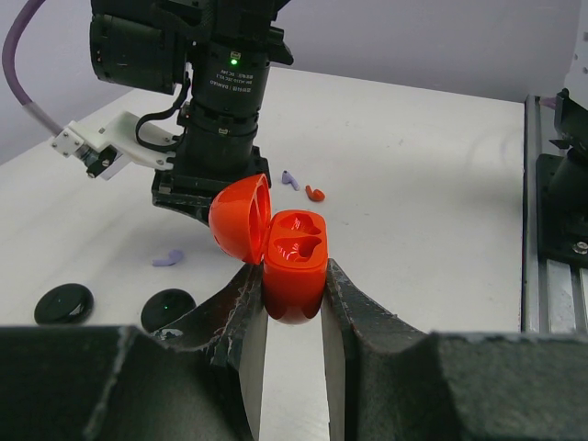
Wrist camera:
[request] Say the depth of the point at (522, 70). In centimetres, please.
[reply] roughly 62.6 cm
[request] I want to know how far the point at (500, 383) is from the camera. In centimetres, please.
[reply] roughly 3.1 cm
[request] Distance of the point at (412, 175) from the lens in centimetres?
[reply] roughly 48.1 cm
